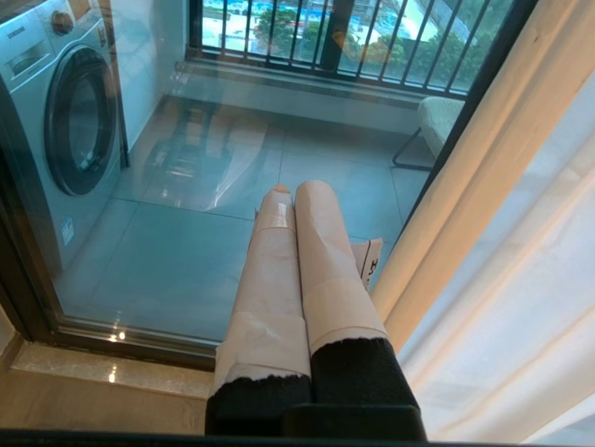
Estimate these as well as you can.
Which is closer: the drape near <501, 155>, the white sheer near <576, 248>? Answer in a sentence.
Of the drape near <501, 155> and the white sheer near <576, 248>, the lower depth value goes to the drape.

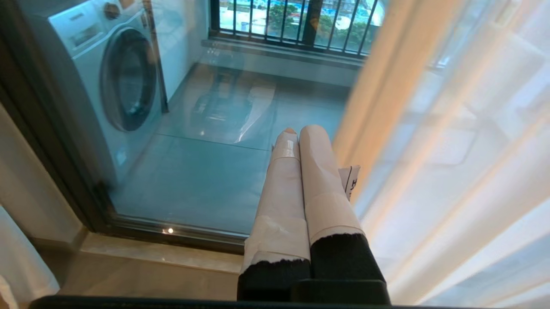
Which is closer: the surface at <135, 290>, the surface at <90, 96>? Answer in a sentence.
Of the surface at <135, 290> and the surface at <90, 96>, the lower depth value goes to the surface at <90, 96>.

